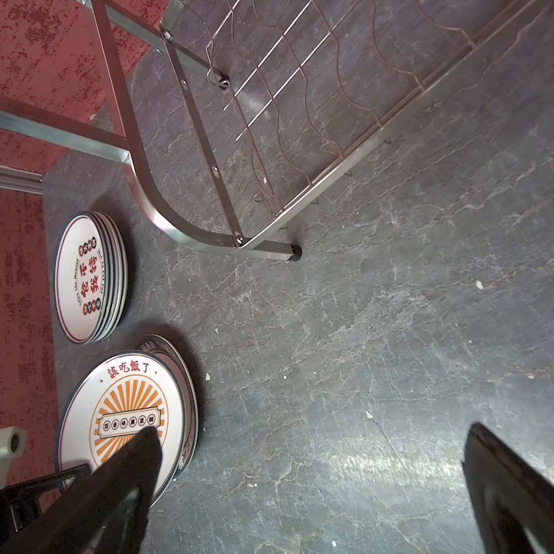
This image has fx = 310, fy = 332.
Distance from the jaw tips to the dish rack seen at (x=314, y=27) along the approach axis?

32.0 cm

